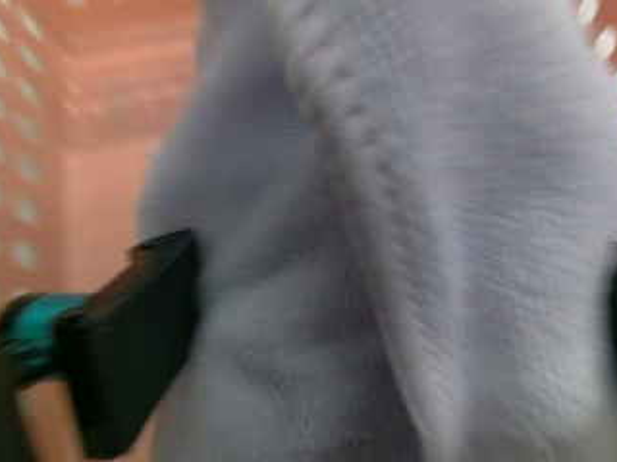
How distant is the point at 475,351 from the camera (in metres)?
0.075

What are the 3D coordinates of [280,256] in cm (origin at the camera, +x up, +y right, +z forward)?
(-0.5, -0.6, 8.9)

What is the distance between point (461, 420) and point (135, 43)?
8.40 inches

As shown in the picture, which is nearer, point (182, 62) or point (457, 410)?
point (457, 410)

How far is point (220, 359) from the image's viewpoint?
3.54 inches

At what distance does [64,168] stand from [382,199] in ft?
0.554

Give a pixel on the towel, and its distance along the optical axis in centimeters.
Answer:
[392, 251], 7.3 centimeters

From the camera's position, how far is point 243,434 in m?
0.086

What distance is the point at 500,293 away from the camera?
0.073 m

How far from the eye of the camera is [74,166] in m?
0.191

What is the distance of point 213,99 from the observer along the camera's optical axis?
91 mm

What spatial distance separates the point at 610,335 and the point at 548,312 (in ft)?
0.061

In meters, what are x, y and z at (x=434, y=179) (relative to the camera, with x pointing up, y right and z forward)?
(0.009, 0.022, 0.072)

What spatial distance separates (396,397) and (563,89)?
0.068m

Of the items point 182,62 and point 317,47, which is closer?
point 317,47

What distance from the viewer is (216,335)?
0.091 metres

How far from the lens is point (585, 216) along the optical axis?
0.245 ft

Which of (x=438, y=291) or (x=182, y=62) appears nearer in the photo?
(x=438, y=291)
